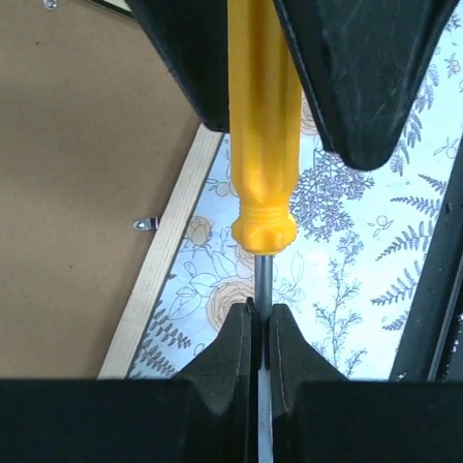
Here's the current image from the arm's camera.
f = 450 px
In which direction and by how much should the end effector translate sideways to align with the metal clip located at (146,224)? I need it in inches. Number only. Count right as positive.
-3.0
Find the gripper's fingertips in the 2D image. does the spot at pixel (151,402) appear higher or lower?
lower
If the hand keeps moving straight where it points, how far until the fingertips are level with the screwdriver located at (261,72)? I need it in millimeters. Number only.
11
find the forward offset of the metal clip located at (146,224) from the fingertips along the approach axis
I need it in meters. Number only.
0.110
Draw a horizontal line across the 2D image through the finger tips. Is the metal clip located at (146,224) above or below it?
above
